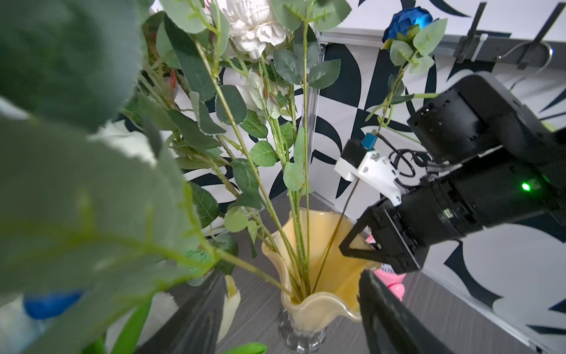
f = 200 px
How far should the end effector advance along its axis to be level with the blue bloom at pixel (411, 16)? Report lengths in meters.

0.290

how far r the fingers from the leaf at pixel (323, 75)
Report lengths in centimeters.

20.4

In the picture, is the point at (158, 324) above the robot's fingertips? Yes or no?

No

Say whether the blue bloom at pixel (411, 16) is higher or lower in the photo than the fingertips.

Higher

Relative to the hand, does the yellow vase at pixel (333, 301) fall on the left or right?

right

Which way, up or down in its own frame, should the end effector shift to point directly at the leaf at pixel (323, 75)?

up

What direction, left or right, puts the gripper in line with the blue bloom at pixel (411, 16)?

right

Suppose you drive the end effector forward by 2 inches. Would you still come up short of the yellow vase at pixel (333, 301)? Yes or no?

Yes

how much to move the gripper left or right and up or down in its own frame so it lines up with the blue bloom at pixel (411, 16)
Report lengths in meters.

right by 0.180, up by 0.146

